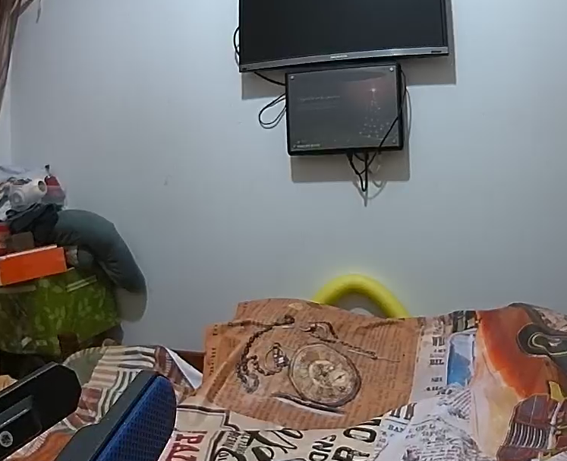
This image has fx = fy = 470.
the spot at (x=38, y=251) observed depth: 5.1 ft
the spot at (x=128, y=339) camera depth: 6.7 ft
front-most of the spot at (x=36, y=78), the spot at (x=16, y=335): The spot at (x=16, y=335)
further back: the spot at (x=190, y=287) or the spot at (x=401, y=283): The spot at (x=190, y=287)
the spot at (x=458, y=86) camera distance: 4.8 ft
